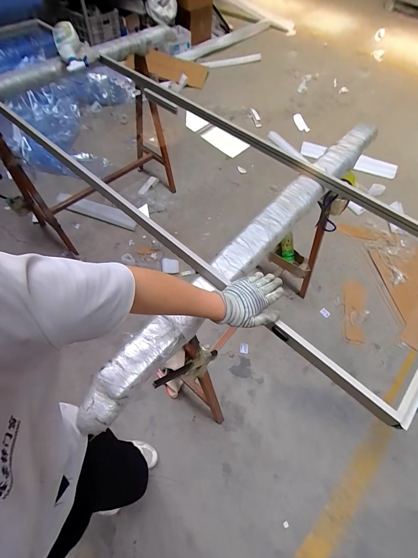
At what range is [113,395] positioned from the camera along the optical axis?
0.51m

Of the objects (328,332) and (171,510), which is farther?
(328,332)

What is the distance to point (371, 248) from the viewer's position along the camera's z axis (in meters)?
1.84

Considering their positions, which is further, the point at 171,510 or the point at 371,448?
the point at 371,448

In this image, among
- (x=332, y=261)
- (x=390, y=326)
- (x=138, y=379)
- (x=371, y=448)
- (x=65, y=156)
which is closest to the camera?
(x=138, y=379)

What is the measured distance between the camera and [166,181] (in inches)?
78.89

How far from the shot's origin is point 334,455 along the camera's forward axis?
3.967ft

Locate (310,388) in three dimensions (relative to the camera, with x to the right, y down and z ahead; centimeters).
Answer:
(49.5, 53.2, 136.4)

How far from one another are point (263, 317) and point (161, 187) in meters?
1.70

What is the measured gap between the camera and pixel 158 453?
1.19 meters

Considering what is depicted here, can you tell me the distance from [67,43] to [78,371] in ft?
4.57

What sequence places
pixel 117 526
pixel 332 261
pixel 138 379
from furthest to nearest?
pixel 332 261
pixel 117 526
pixel 138 379

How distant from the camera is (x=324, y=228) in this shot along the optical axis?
1204mm

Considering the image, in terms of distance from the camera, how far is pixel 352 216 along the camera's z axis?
6.449 ft

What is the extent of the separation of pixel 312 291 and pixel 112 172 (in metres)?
1.65

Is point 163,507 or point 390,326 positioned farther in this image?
point 390,326

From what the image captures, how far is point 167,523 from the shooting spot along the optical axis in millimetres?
1074

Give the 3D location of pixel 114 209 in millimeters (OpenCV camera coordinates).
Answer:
(-599, -441, 1775)

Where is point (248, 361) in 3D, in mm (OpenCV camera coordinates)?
(202, 417, 1418)

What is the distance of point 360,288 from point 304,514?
1159 millimetres

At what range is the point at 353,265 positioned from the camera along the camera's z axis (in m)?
1.77

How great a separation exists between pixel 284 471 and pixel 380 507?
398mm

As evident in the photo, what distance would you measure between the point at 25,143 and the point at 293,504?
2.70 meters
